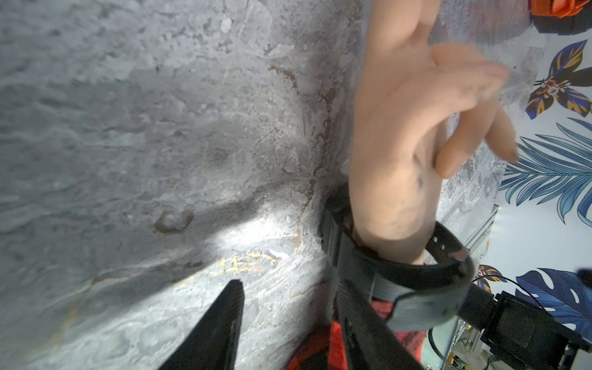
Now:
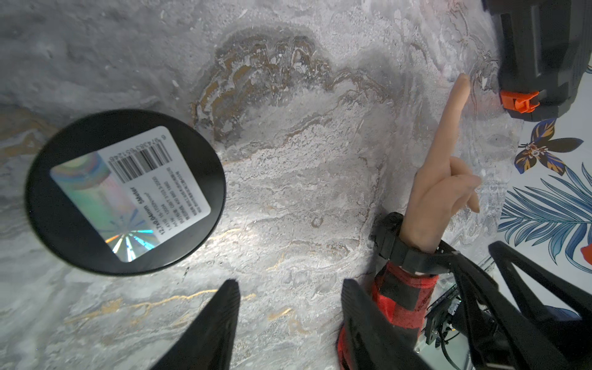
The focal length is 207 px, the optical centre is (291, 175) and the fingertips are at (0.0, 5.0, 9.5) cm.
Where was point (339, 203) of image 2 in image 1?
[233, 173]
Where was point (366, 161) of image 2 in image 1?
[292, 79]
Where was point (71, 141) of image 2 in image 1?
out of view
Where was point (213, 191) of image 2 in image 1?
out of view
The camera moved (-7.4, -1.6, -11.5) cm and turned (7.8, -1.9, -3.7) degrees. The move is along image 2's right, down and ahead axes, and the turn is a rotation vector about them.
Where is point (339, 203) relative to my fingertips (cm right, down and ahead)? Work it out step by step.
Match in image 1: (233, 173)
Lens distortion: small
Without the rotation = (233, 173) rotated by (-7.8, 1.9, 3.7) degrees = (239, 198)
Disparity in x = 239 − 339 = -100 px
Pixels from centre = 239 − 291 = -52 px
Depth = (focal length × move right − pixels from centre × move ahead) ÷ disparity = (207 × (-7.4) − (-52) × (-11.5)) ÷ (-100) = (-1531.8 − 598) ÷ (-100) = -2129.8 ÷ (-100) = 21.3 cm
Right of the camera ≈ 4.9 cm
Down from the camera ≈ 2.7 cm
From the fingertips = (right, down, depth) − fingertips = (4.9, 2.7, 21.3) − (0.0, 5.0, 9.5) = (4.9, -2.3, 11.8) cm
If I closed now, would that point be between the fingertips? no
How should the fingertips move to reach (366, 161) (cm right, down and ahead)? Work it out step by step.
Match in image 1: (292, 79)
Lens distortion: small
Without the rotation = (292, 79) rotated by (-7.8, 1.9, 3.7) degrees = (304, 112)
Disparity in x = 304 − 366 = -62 px
Pixels from centre = 304 − 291 = 13 px
Depth = (focal length × move right − pixels from centre × move ahead) ÷ disparity = (207 × (-7.4) − 13 × (-11.5)) ÷ (-62) = (-1531.8 − (-149.5)) ÷ (-62) = -1382.3 ÷ (-62) = 22.3 cm
Right of the camera = (x − centre x) × depth ÷ focal length = (366 − 291) × 22.3 ÷ 207 = 8.1 cm
Down from the camera = (y − centre y) × depth ÷ focal length = (161 − 175) × 22.3 ÷ 207 = -1.5 cm
From the fingertips = (right, down, depth) − fingertips = (8.1, -1.5, 22.3) − (0.0, 5.0, 9.5) = (8.1, -6.5, 12.8) cm
If I closed now, would that point be between the fingertips? no
